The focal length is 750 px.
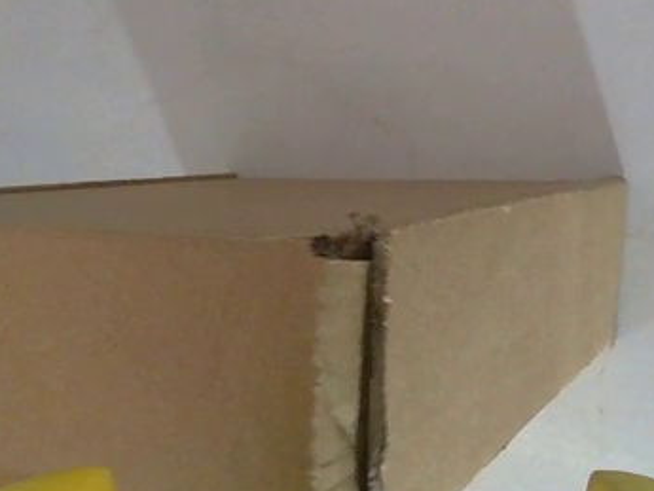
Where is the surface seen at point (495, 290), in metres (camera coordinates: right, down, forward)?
(0.030, 0.008, 0.132)

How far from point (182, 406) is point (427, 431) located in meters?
0.037

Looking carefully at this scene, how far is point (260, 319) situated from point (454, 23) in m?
0.173

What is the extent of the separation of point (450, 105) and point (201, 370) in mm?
166

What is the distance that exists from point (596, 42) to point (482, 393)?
0.436ft

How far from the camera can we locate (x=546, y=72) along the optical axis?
228 mm

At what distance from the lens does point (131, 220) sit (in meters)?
0.127

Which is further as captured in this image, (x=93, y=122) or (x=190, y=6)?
(x=93, y=122)

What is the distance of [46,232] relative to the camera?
124 mm

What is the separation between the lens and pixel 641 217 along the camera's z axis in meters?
0.219

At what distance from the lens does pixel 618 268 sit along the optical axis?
0.221 metres

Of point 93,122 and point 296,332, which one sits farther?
point 93,122

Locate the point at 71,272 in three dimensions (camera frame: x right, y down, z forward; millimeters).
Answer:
(-41, 4, 121)

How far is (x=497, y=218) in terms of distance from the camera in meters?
0.130

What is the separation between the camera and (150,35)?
315 millimetres

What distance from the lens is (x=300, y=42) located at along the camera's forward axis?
275 millimetres

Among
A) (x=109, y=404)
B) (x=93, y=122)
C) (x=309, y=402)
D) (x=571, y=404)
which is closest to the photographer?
(x=309, y=402)

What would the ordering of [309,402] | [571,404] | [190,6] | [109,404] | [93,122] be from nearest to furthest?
[309,402]
[109,404]
[571,404]
[190,6]
[93,122]

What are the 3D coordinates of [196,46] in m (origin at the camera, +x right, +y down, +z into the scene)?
(-0.053, -0.081, 0.302)

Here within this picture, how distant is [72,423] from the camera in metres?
0.124

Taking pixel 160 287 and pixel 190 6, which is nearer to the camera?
pixel 160 287

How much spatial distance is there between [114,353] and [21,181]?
29.1cm

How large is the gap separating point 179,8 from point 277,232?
228mm
